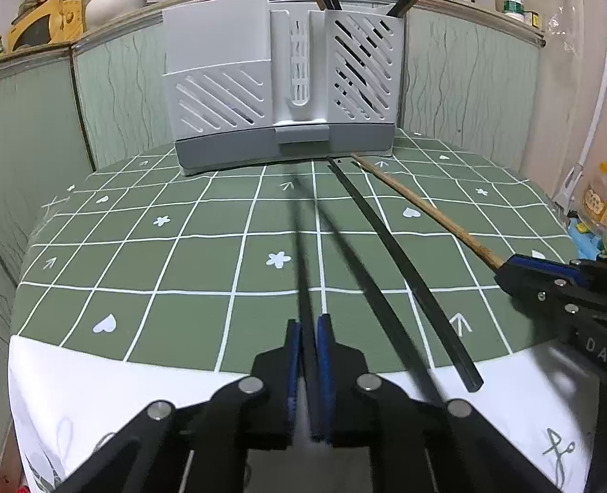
the green checked tablecloth at (x=191, y=275) depth: 16 cm
closer: pixel (x=419, y=224) or the white cloth at (x=116, y=399): the white cloth at (x=116, y=399)
the grey utensil holder at (x=282, y=86) depth: 26 cm
pixel (x=171, y=232) camera distance: 20 cm
